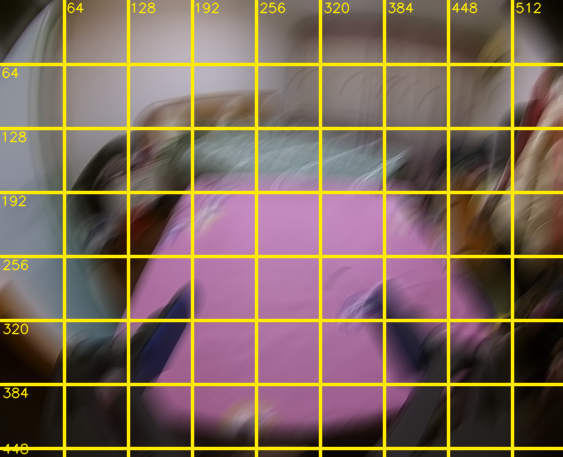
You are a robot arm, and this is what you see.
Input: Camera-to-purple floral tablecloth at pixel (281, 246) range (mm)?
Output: Depth: 399 mm.
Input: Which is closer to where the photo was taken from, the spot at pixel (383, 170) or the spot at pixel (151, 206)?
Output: That would be the spot at pixel (383, 170).
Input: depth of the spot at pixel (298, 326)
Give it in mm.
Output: Somewhere near 262 mm.
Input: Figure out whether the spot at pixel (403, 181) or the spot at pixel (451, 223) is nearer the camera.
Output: the spot at pixel (451, 223)
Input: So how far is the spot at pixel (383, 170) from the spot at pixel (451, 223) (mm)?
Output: ~670 mm
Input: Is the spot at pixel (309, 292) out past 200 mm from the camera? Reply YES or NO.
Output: YES
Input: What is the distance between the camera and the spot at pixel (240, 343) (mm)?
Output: 237 mm or so.
